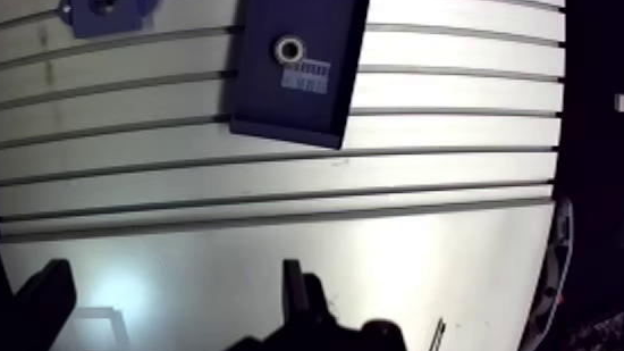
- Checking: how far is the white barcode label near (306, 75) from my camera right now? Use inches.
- Roughly 18.2 inches from the viewpoint.
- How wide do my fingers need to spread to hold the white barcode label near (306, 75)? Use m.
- 0.048 metres or so.
